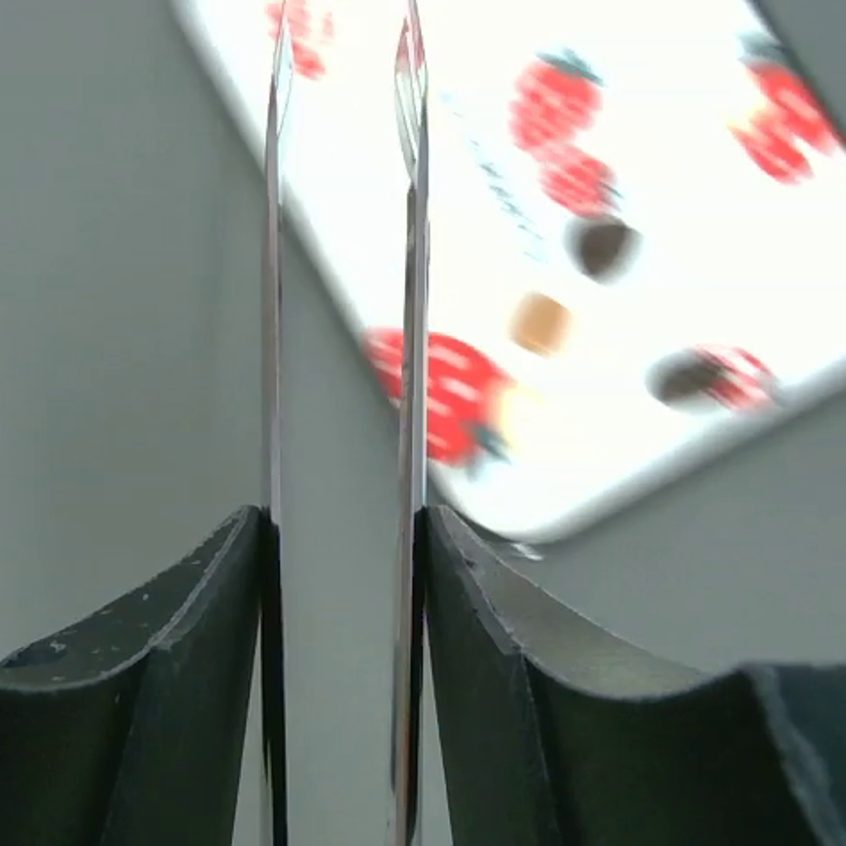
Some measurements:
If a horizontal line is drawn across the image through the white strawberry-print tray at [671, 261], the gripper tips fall below it.
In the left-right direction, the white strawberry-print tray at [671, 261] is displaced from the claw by 16 cm to the right.
